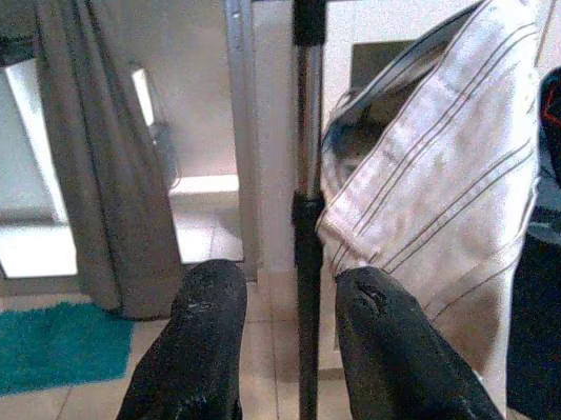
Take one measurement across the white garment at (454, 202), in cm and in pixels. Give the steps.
True size ≈ 14.2 cm
Edge pixels: (324, 194), (532, 208)
Apparent size = sqrt((532 - 324)^2 + (208 - 194)^2) = 208 px
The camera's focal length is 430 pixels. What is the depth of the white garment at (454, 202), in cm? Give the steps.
Depth = focal length * true size / apparent size = 430 * 14.2 / 208 = 29.4 cm
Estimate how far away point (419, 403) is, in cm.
6.2
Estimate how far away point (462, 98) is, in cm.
27.6
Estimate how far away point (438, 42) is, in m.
0.302
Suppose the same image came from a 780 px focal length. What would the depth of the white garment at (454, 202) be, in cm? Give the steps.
Depth = focal length * true size / apparent size = 780 * 14.2 / 208 = 53.2 cm
